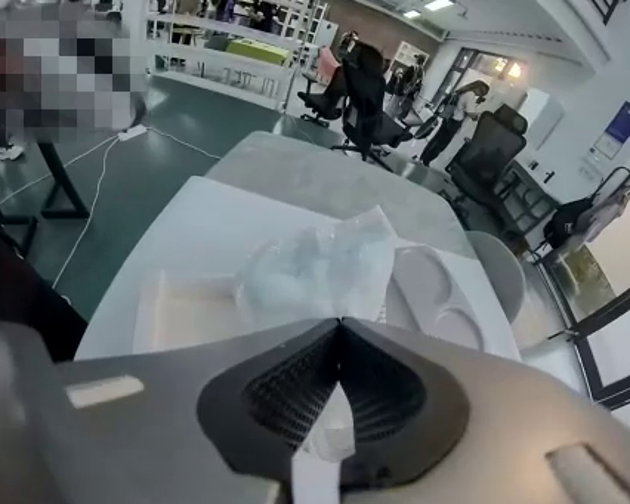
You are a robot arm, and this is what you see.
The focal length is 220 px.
Tell me: point (x=428, y=280) or point (x=394, y=24), which is nearer the camera?
Answer:
Going with point (x=428, y=280).
Tell me: the box at (x=179, y=312) or point (x=262, y=116), which is nearer the camera?
Answer:
Going with the box at (x=179, y=312).
Tell me: the lid at (x=441, y=287) or point (x=269, y=77), which is nearer the camera?
Answer:
Going with the lid at (x=441, y=287).
Tell me: point (x=524, y=268) or point (x=450, y=145), which is nearer the camera?
Answer:
Going with point (x=524, y=268).
quick q: point (x=533, y=331) under 3 m from the cam? Yes or no?
Answer:
Yes
Estimate the real-world distance between the lid at (x=441, y=287) and the box at (x=179, y=312).
Answer:
Somewhere around 0.33 m.
